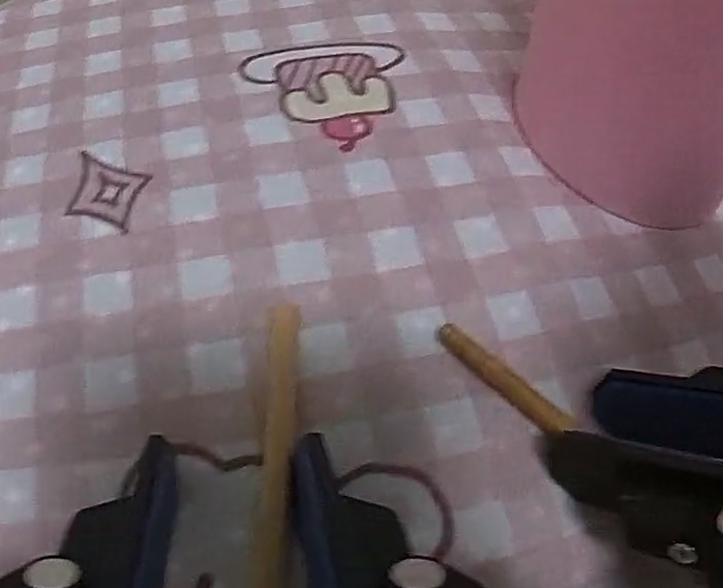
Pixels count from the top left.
Operator: Tell me the distance from the camera to the surface at column 355, row 57.
Robot: 205 millimeters
Operator: What depth does the camera see the surface at column 473, row 548 at?
Robot: 122 millimeters
Operator: Is the distance from the camera to the surface at column 247, row 578 smaller than the distance from the camera to the surface at column 511, row 219?
Robot: yes
Operator: How much distance separates the camera from the surface at column 103, row 228?
Robot: 156 millimeters
Operator: Say the depth of the surface at column 241, row 488.
Robot: 124 millimeters
Operator: What distance is the surface at column 515, row 115 from the camera at?
Robot: 197 millimeters
Operator: how far is the surface at column 103, row 228 from the surface at column 355, row 57 in real life
Robot: 103 millimeters
